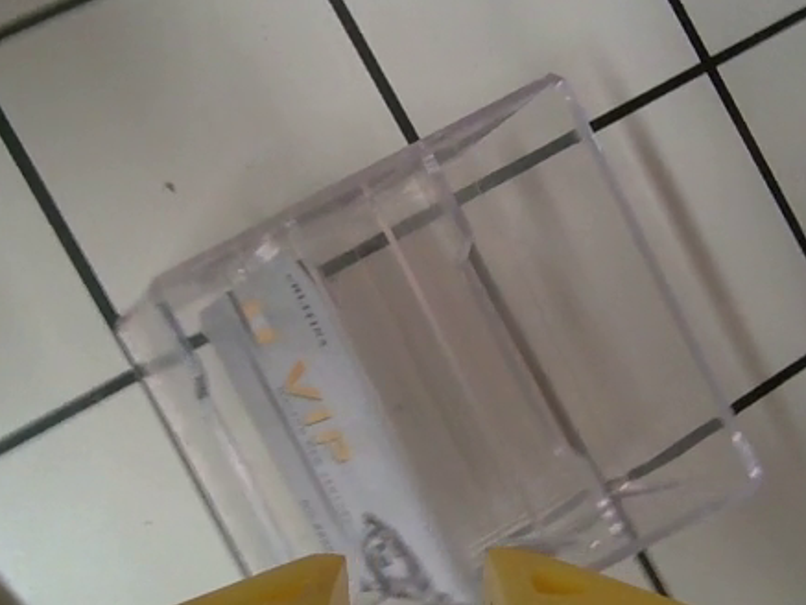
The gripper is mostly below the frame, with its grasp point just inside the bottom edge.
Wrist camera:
How far left/right must the TCP travel to sit in line with the whitish credit card at pixel (299,406), in mm? Answer: 27 to the left
Would moving the gripper 200 mm in its pointing direction leave it still before the whitish credit card at pixel (299,406)? Answer: No.
